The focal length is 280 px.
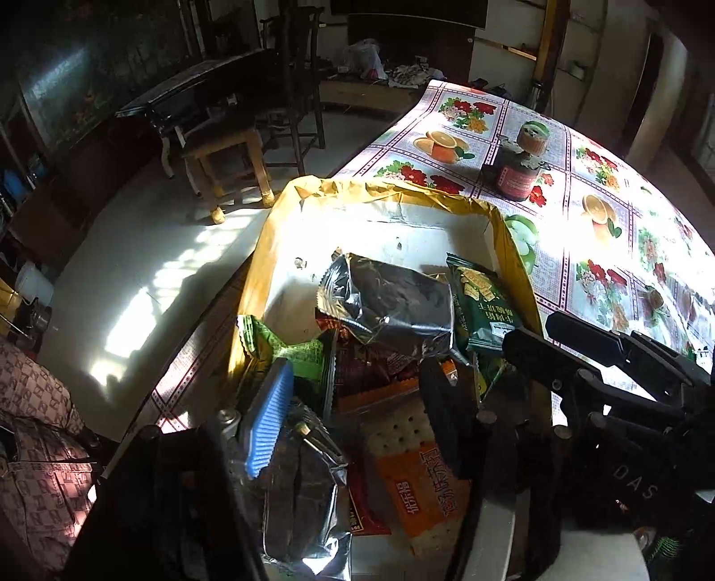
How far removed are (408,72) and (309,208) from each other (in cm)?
208.4

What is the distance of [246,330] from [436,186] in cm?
24.5

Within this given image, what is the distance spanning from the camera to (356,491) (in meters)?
0.126

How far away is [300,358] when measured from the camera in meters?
0.141

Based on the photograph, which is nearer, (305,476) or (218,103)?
(305,476)

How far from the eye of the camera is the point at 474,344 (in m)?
0.149

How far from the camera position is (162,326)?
40.96 inches

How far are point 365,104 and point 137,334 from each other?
6.903 ft

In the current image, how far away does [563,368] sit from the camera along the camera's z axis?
8.6 centimetres

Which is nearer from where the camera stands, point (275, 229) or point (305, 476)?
point (305, 476)

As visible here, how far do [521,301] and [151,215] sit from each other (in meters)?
2.023

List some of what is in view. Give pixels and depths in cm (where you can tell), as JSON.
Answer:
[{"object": "dark green cracker pack", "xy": [483, 304], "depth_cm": 16.6}, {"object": "silver foil pack", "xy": [393, 304]}, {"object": "wooden stool", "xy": [258, 165], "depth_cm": 118.5}, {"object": "orange cracker pack", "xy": [416, 474], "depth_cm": 12.2}, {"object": "yellow-rimmed cardboard box", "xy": [384, 192], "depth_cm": 22.1}, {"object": "tan cap", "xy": [532, 140], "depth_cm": 20.5}]

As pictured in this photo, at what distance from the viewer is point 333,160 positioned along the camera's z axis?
1510 millimetres

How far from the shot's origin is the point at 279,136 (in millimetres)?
1640

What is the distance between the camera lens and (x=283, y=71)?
36.30 inches

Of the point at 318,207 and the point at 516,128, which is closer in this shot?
the point at 318,207

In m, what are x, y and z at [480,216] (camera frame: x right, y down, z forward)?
(0.112, -0.070, 0.221)

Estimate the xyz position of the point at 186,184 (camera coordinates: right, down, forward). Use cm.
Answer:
(-118.1, -77.4, 155.3)
